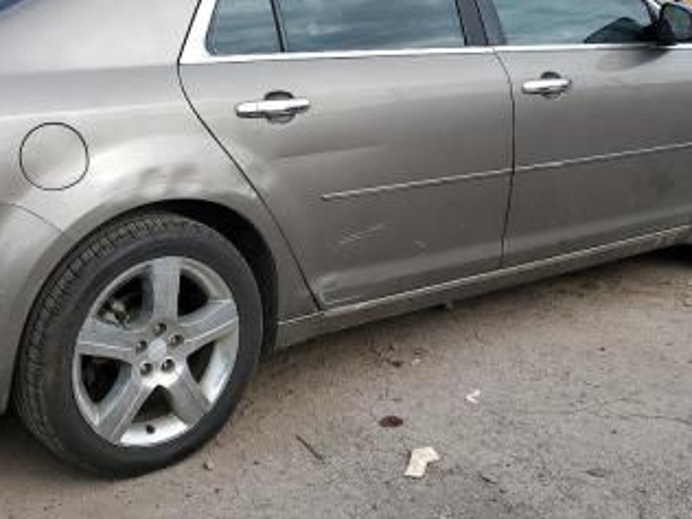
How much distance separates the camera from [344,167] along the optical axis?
11.5 ft

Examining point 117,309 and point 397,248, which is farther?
point 397,248

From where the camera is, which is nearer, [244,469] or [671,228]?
[244,469]

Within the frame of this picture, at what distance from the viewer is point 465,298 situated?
4428 mm

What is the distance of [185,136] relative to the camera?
3132 millimetres

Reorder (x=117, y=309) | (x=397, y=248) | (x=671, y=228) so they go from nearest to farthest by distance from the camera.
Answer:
(x=117, y=309) → (x=397, y=248) → (x=671, y=228)

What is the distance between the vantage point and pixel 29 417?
3.04m

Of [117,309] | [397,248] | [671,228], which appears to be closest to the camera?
[117,309]

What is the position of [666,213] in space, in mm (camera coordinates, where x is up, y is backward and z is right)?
(186, -4716, 1255)

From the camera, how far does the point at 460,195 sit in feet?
12.7

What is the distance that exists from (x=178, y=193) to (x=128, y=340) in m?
0.42

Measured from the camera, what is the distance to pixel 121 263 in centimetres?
301

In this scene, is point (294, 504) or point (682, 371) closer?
point (294, 504)

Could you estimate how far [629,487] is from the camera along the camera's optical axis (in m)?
3.39

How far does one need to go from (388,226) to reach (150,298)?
0.90 metres

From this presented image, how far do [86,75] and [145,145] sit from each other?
244mm

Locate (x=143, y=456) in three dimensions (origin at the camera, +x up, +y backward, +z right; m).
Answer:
(-0.54, -3.23, -0.56)

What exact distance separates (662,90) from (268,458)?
7.05 ft

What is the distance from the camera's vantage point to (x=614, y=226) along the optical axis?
4504mm

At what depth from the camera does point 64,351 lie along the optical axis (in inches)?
117

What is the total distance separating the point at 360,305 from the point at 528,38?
116 cm

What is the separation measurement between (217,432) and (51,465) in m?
0.49

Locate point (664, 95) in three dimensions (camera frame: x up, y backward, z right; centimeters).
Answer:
(63, -450, 120)
